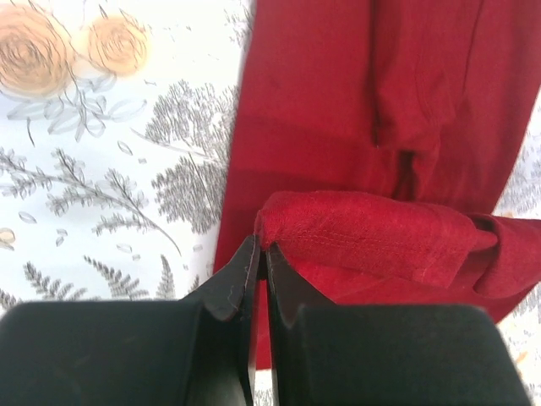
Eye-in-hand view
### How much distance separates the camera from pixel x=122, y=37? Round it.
I'd say 16 cm.

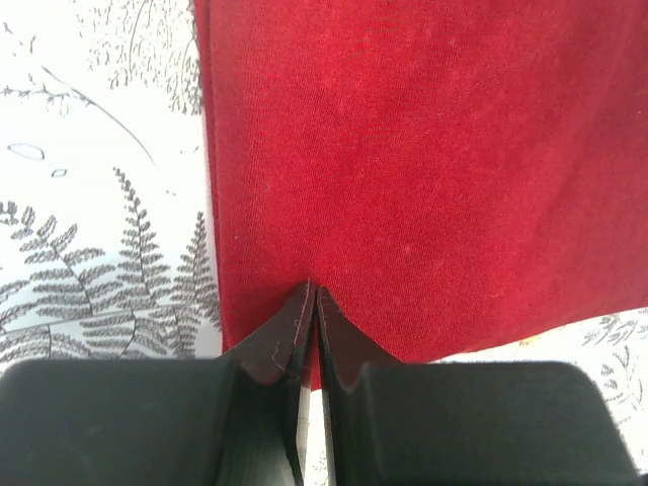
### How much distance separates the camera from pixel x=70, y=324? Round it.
I'd say 13 cm.

